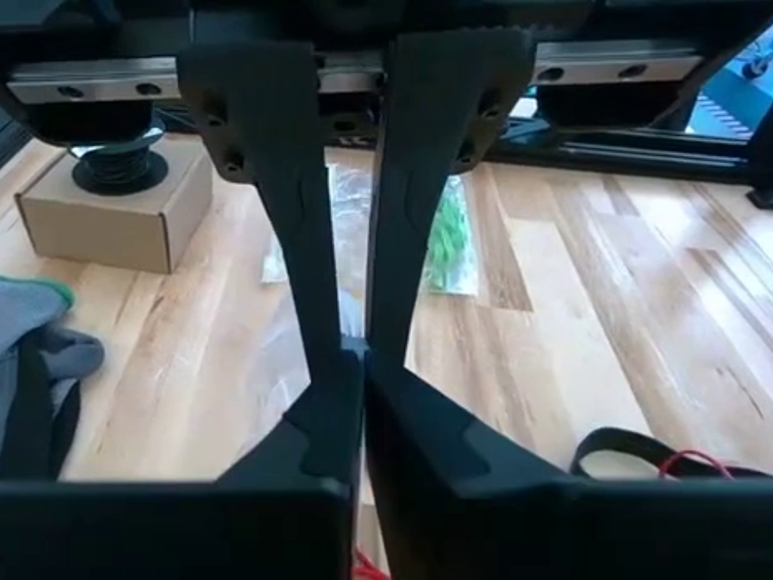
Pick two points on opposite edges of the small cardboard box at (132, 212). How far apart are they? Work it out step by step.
Actual size ≈ 13.6 cm
Opposite edges: (27, 232), (210, 198)
Apparent size = √((210 - 27)² + (232 - 198)²) = 186 px
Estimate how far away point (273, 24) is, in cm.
11.7
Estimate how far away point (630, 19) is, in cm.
12.1
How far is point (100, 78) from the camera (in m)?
0.131
